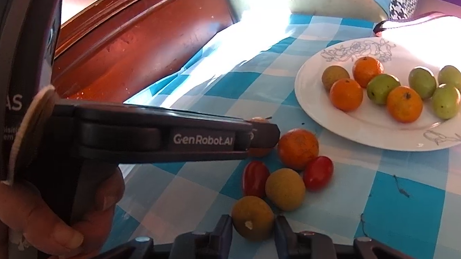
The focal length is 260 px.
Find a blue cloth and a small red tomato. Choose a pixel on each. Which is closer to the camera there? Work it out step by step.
Blue cloth: pixel (457, 208), depth ~ 13.5 cm
Small red tomato: pixel (318, 173), depth ~ 17.5 cm
Compare the depths: 13.5 < 17.5
Closer to the camera: blue cloth
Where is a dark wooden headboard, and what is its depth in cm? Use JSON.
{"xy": [136, 37], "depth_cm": 34.2}
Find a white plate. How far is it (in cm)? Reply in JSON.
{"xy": [368, 125], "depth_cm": 19.4}
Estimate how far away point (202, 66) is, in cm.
40.3
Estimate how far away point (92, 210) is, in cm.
12.2
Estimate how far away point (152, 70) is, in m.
0.387
